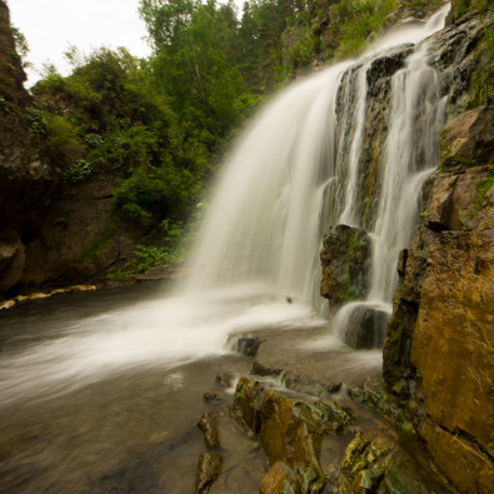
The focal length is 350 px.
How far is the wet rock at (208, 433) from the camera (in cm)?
352.1
